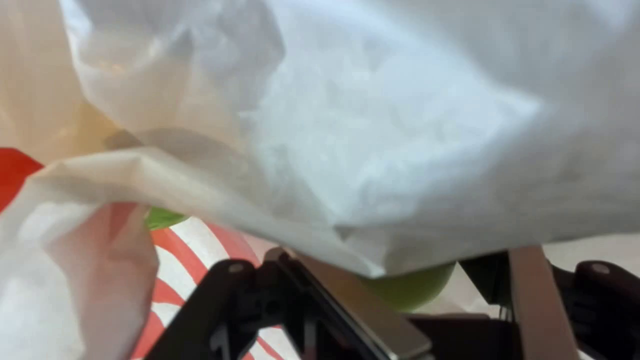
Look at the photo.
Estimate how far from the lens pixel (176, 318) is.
0.087 meters
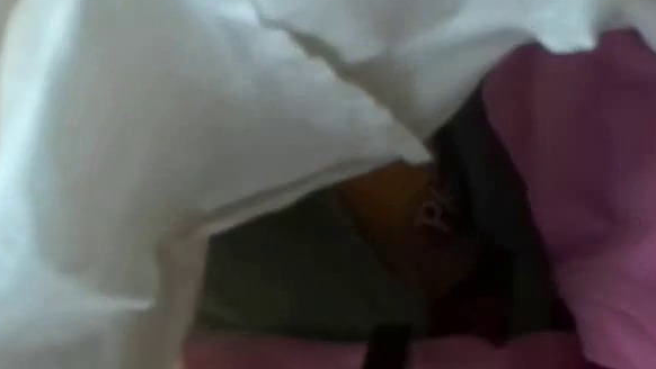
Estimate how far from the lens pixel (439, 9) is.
0.111 meters
